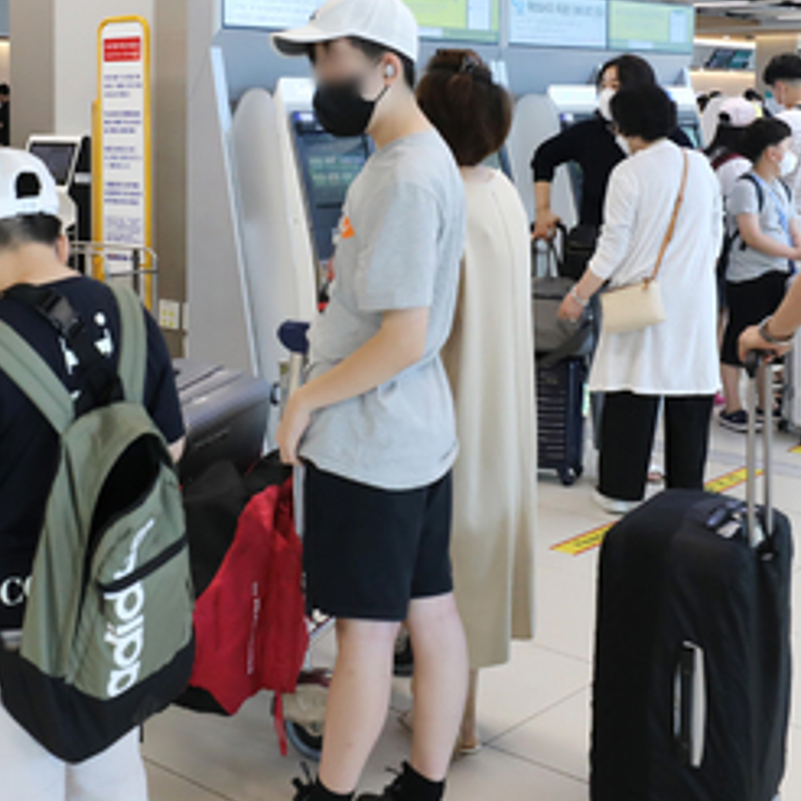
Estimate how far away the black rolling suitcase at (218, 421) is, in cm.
351.8
